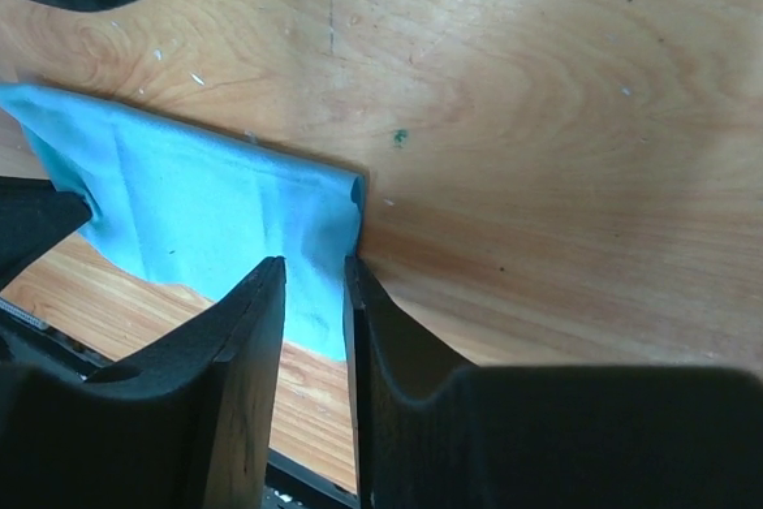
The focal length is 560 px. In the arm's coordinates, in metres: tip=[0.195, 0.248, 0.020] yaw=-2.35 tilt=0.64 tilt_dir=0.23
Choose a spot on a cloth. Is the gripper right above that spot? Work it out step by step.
Cloth: at (206, 210)
Spot straight below the gripper: (325, 262)
Gap right in the picture ≈ -0.042 m
Gap up in the picture ≈ 0.003 m
Picture right, in the arm's axes = (cos(yaw), sin(yaw)) = (cos(-2.35), sin(-2.35)) = (-0.703, -0.711)
Picture up, in the arm's axes = (-sin(yaw), cos(yaw)) = (0.711, -0.703)
Move = gap right × picture right + gap up × picture up = -0.042 × (-0.703, -0.711) + 0.003 × (0.711, -0.703) = (0.032, 0.028) m
Target = tip + move = (0.195, 0.248) + (0.032, 0.028) = (0.227, 0.276) m
Length of the move = √(0.032² + 0.028²) = 0.043 m
Lined up (within 0.02 m)? 0.043 ≥ 0.02, so no
